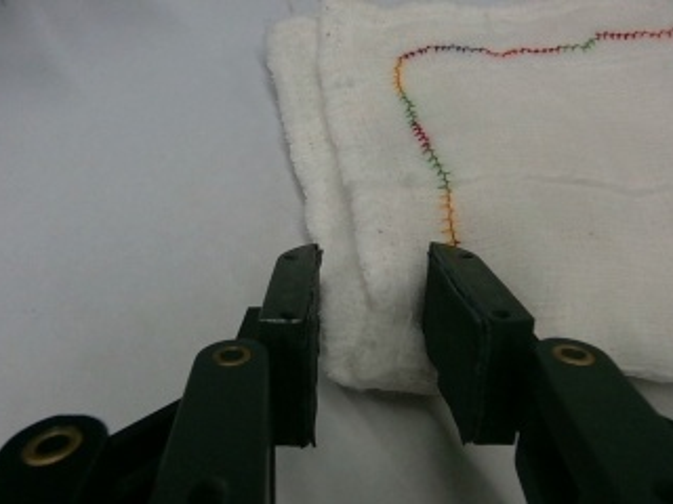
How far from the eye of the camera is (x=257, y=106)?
0.529 feet

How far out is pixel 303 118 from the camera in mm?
147

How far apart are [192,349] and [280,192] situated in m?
0.054

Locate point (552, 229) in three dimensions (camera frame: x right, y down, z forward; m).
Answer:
(0.044, -0.005, 0.094)

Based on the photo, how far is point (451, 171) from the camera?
3.99 inches

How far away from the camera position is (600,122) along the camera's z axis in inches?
4.60

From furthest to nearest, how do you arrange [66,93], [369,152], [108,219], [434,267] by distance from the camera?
[66,93] > [108,219] > [369,152] > [434,267]

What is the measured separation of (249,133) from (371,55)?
0.048m

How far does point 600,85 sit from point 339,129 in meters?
0.075

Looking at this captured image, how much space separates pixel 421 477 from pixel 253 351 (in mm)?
57

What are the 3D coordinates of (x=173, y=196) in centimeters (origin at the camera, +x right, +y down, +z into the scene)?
(-5.1, -1.7, 14.1)

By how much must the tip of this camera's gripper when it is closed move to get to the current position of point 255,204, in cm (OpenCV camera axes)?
(-3.3, -2.1, 2.6)

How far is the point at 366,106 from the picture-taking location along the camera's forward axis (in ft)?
0.464

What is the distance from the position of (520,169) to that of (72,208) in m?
0.128

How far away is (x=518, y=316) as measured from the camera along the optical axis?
67 mm

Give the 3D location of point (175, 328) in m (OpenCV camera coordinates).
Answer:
(-0.042, 0.020, 0.119)

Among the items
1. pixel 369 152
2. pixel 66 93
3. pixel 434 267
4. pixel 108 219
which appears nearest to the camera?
pixel 434 267

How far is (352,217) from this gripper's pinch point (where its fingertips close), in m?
0.019

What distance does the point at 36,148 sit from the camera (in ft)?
0.505

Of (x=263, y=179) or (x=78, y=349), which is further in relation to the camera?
(x=263, y=179)

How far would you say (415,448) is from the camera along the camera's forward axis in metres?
0.103

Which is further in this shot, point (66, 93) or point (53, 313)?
point (66, 93)

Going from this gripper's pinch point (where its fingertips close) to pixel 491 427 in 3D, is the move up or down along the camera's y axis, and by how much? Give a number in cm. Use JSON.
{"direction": "down", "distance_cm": 2.1}

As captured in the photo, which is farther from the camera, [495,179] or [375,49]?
[375,49]

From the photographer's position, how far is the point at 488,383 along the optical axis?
6.8 centimetres

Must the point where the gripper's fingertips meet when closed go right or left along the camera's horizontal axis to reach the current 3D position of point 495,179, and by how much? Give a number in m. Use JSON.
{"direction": "right", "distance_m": 0.026}

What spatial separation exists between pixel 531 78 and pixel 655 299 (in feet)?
0.239
